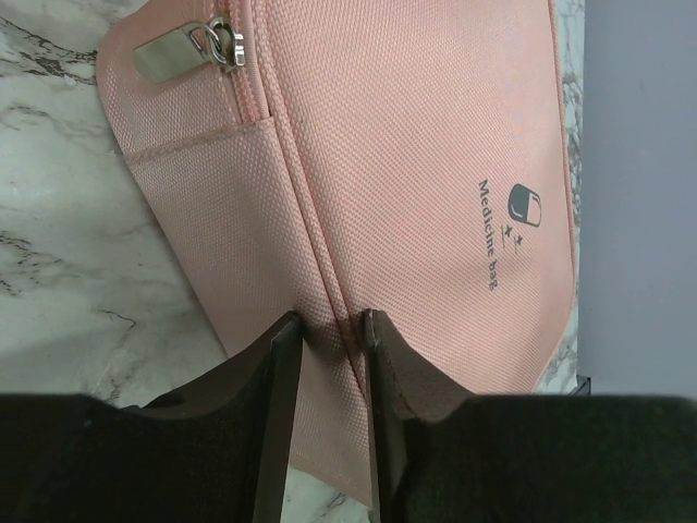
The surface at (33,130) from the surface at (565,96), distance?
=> ~0.649 metres
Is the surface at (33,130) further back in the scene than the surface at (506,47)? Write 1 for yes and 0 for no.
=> 0
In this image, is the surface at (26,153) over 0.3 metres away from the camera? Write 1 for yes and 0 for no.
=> 0
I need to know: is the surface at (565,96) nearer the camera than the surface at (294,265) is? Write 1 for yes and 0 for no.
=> 0
